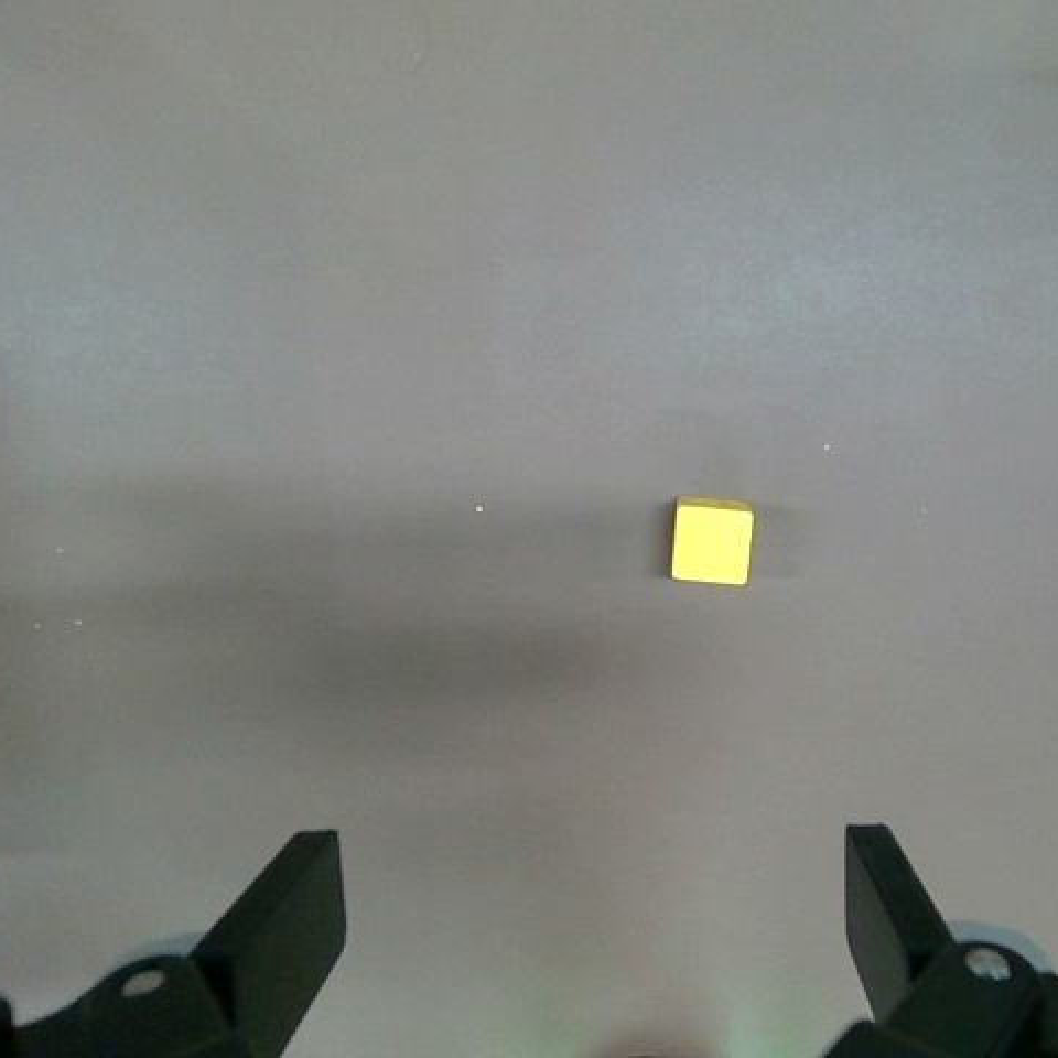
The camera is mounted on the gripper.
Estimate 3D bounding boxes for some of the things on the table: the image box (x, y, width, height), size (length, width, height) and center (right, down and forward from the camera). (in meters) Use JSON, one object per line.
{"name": "yellow cube", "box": [672, 496, 82, 90], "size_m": [0.053, 0.051, 0.044], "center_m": [0.124, 0.005, 0.571]}

